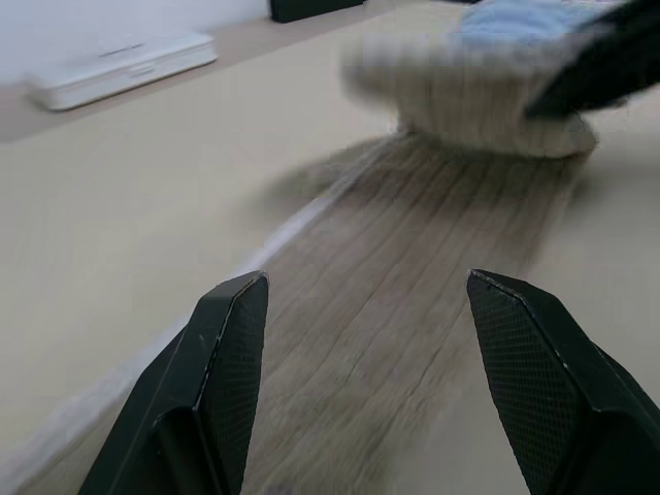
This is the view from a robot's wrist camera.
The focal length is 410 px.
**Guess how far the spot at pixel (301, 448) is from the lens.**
12.2 centimeters

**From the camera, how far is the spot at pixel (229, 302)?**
7.6 centimeters

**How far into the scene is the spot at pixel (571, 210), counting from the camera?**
20.3 centimeters

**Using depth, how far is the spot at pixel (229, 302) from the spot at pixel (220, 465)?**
2.7 centimeters

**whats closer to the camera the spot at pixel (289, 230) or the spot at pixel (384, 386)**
the spot at pixel (384, 386)

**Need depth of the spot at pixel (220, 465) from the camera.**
6.2 centimeters

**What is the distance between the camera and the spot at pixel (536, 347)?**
7.0 centimeters

